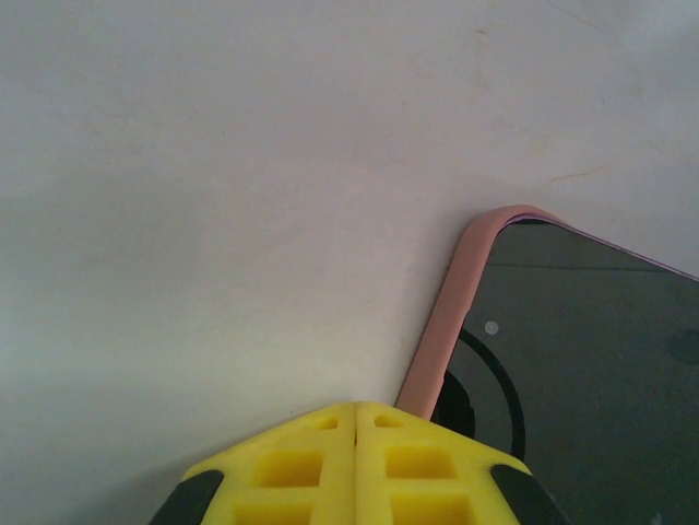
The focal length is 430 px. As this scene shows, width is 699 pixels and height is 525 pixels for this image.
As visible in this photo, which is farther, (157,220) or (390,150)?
(390,150)

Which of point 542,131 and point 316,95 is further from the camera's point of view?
point 542,131

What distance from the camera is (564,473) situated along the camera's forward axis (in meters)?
0.114

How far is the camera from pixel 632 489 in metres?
0.129

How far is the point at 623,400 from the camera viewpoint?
0.126 m

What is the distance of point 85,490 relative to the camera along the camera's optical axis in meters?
0.069

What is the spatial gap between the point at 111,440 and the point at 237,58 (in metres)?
0.070

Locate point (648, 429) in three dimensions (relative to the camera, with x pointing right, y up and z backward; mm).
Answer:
(93, -52, -133)

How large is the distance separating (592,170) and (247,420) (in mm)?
119

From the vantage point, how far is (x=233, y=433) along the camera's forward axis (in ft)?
0.263

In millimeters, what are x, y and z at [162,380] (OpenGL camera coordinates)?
(-33, -20, -74)

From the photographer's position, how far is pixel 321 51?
8.6 cm

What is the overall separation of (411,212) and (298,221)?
0.027 meters

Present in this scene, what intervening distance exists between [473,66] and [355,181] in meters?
0.045

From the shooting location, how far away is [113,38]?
0.224ft

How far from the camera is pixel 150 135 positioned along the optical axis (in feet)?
0.235

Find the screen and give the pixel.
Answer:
(590, 362)
